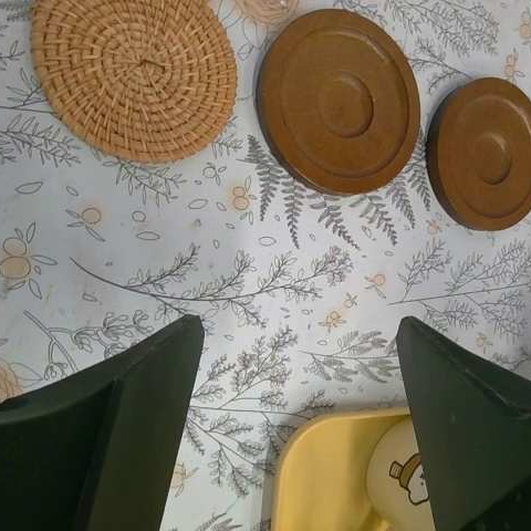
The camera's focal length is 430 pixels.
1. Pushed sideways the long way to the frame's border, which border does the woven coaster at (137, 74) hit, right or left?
right
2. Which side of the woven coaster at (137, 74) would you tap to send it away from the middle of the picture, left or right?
right
